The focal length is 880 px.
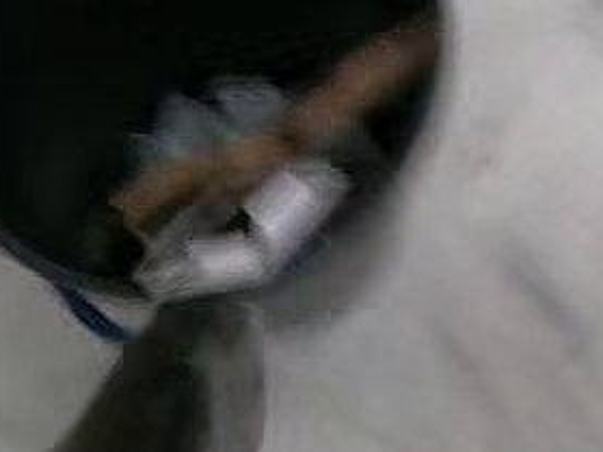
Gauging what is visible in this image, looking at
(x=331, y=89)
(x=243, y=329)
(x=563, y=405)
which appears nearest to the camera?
(x=243, y=329)

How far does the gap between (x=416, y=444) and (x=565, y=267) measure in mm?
185

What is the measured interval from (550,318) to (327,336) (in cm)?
17.9

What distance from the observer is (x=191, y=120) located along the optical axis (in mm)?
709

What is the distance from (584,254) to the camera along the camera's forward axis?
70.5 centimetres

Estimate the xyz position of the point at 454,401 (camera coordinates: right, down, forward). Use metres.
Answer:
(0.121, 0.139, 0.692)

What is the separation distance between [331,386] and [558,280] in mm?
201

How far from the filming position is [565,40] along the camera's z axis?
0.75 m

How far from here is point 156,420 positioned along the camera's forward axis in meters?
0.07

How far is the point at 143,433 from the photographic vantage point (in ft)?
0.21

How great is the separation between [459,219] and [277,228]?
31.4cm

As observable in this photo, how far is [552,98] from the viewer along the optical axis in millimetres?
735

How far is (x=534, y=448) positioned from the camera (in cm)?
67.4

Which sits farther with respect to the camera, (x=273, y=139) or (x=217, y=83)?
(x=217, y=83)

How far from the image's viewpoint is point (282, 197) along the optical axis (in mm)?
445

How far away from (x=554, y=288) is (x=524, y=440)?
0.12m

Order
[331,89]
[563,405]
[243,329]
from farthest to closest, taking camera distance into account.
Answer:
[563,405]
[331,89]
[243,329]

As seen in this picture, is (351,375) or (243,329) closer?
(243,329)

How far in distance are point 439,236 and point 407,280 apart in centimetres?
4.5

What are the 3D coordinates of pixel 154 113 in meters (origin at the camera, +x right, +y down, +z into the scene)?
(-0.118, -0.089, 0.714)

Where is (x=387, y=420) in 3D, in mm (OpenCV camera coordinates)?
(68, 155, 696)

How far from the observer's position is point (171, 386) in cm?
6.9
